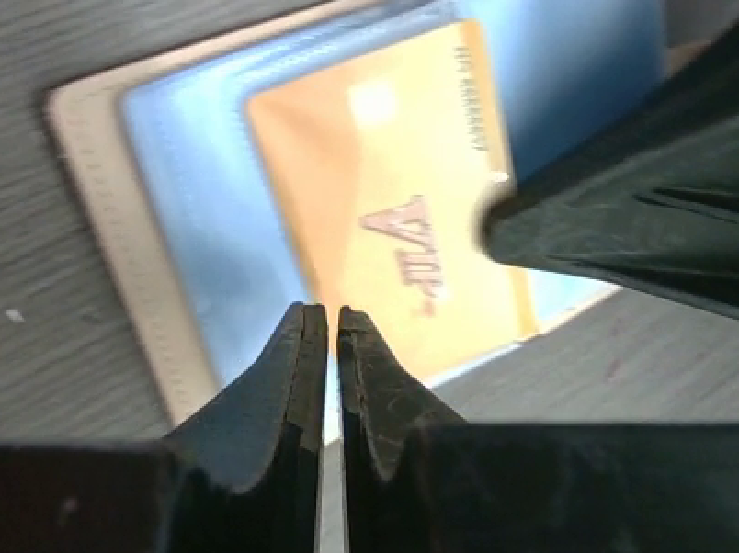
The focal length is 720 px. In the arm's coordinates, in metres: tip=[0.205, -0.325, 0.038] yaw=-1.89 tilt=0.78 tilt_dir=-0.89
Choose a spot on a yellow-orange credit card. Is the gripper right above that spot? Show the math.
Yellow-orange credit card: at (390, 215)
Spot straight below the gripper: (293, 298)
Offset right in the picture: about 0.020 m
Offset up in the picture: about 0.018 m
Picture right, in the arm's axes = (cos(yaw), sin(yaw)) = (cos(-1.89), sin(-1.89)) = (-0.314, -0.949)
Picture up, in the arm's axes = (-sin(yaw), cos(yaw)) = (0.949, -0.314)
Move = offset right * picture right + offset up * picture up = 0.020 * (-0.314, -0.949) + 0.018 * (0.949, -0.314) = (0.011, -0.025) m
Goal = tip + move = (0.205, -0.325) + (0.011, -0.025) = (0.216, -0.350) m
Length of the move = sqrt(0.011^2 + (-0.025)^2) = 0.027 m
Lined up (within 0.02 m)? 0.027 >= 0.02, so no
